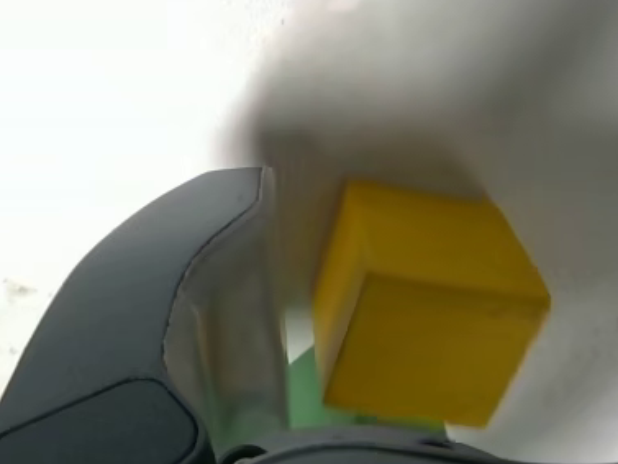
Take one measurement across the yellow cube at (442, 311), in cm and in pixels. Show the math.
True size: about 5.6 cm
Edge pixels: (314, 290), (539, 327)
Apparent size = sqrt((539 - 314)^2 + (327 - 290)^2) = 228 px
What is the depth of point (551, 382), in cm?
19.8
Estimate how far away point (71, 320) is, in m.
0.084
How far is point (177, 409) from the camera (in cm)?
7.1
